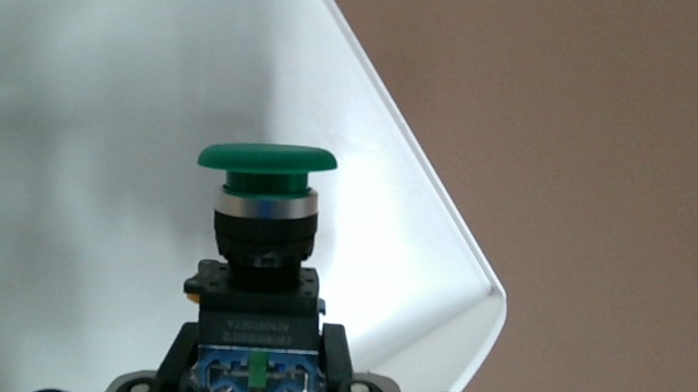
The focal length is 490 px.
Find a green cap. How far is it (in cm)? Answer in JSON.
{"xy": [266, 159], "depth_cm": 13.0}
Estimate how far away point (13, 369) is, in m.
0.255
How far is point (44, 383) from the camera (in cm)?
25.7
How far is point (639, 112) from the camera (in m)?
0.300
